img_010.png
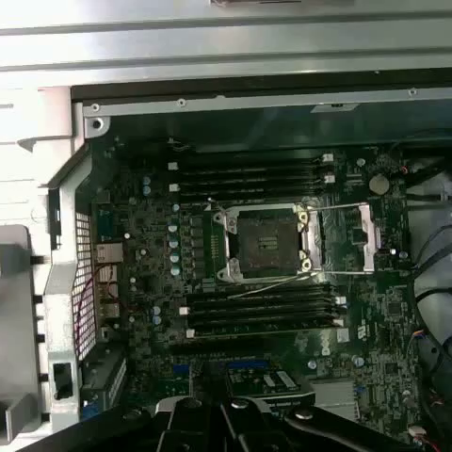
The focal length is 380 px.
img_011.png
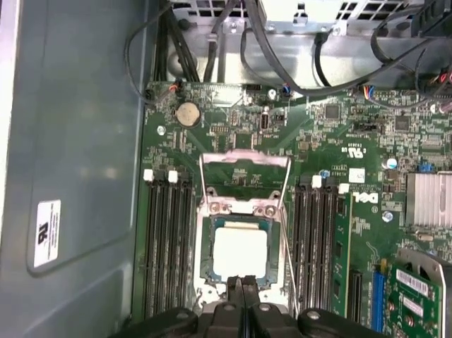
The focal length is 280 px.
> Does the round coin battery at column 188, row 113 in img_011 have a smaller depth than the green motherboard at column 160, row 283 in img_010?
yes
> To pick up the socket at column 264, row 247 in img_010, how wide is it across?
0.056 metres
